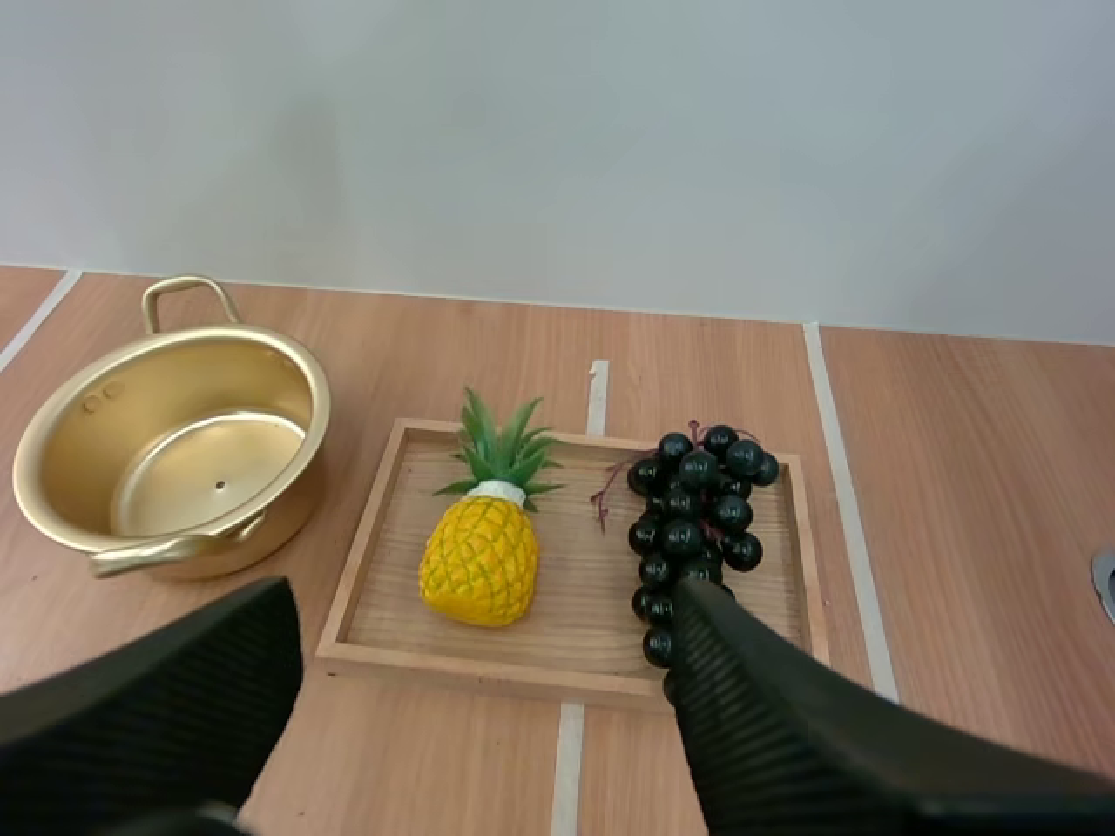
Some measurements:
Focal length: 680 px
Prompt: With the gripper opened to 110 mm, will the gold pot fit between the fingers?
Response: No.

Prompt: For the gold pot and the wooden tray, which is farther from the camera?
Response: The gold pot.

Prompt: How much is the distance from the gold pot seen at <171, 460> to the wooden tray seen at <575, 648>?
Response: 289 mm.

